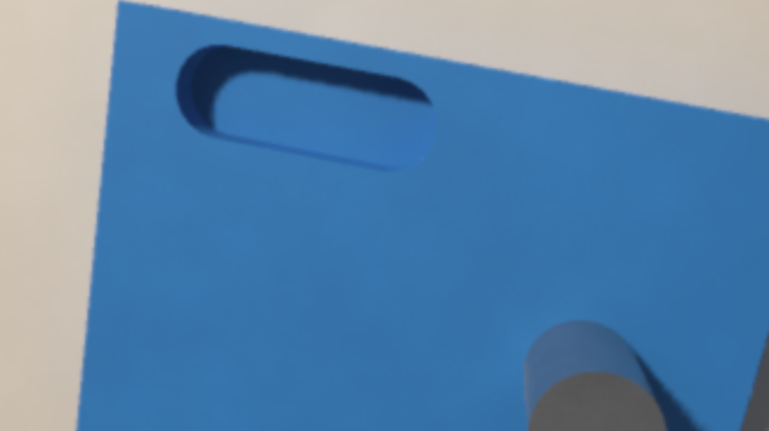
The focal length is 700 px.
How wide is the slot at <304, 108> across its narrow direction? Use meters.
0.028 m
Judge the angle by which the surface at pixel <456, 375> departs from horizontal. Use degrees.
0°
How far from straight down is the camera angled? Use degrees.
15°
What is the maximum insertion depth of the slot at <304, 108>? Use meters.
0.011 m
